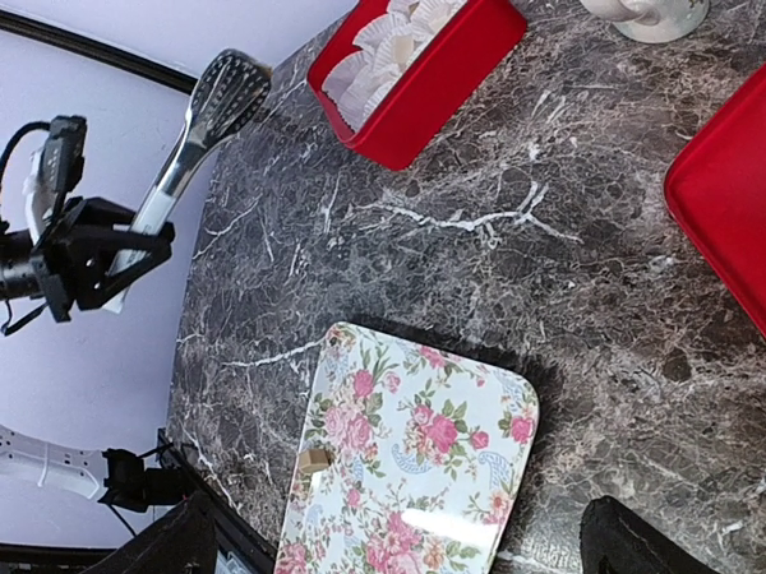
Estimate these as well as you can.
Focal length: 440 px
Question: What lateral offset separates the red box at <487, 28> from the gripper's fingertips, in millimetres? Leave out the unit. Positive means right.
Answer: +67

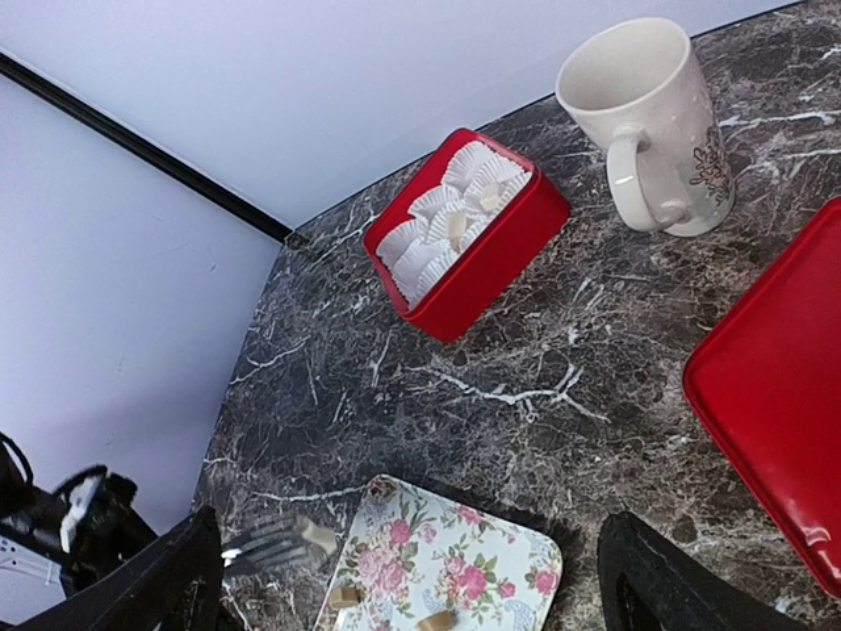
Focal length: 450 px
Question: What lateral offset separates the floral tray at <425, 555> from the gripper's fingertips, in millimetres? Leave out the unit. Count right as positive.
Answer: +13

